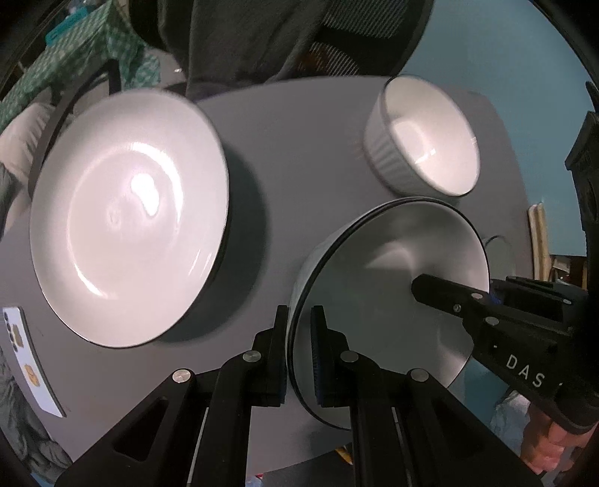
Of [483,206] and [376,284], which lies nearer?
[376,284]

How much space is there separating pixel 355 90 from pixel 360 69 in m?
0.12

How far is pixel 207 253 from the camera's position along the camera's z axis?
0.14 metres

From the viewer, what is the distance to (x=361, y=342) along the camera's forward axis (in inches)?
5.77

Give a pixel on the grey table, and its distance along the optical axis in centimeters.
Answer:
(299,150), 18.1 centimeters

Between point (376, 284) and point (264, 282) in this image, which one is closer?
point (376, 284)

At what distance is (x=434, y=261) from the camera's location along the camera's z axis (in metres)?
0.13

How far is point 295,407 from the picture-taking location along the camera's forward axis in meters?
0.19

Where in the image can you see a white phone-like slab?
(26, 359)

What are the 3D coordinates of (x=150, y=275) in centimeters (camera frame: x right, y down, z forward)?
(-11.2, 1.8, 14.5)

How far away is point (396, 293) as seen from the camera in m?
0.15

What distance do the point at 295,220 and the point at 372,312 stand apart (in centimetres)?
9.1

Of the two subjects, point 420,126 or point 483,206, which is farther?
point 483,206

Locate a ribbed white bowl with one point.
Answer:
(422, 139)

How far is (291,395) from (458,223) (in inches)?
7.61

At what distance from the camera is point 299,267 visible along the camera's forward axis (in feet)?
0.60

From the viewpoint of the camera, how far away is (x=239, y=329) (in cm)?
17.5

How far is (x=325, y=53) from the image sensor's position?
0.821 feet

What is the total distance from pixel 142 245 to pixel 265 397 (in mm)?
144

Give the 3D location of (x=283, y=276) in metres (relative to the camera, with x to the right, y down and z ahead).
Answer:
(-0.014, 0.019, 0.181)
